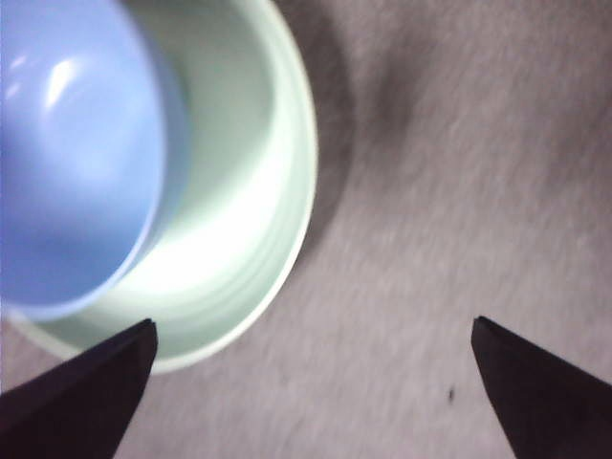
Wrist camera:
Query: Quick check: fingertips to the blue bowl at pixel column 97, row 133, along the approach axis, how far in inches? Roughly is fine.
Result: 5
Query: Which way, up or down in the wrist camera picture, should the jaws move so they point straight at the blue bowl?
Result: up
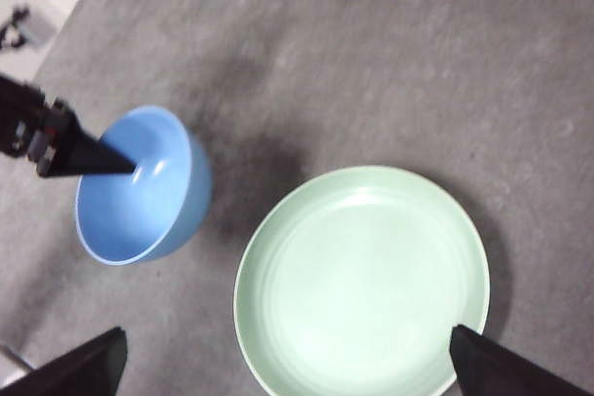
Query: Quick check: fingertips to the green plate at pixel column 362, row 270, along the approach axis, how far in inches? Roughly is fine.
Result: 9
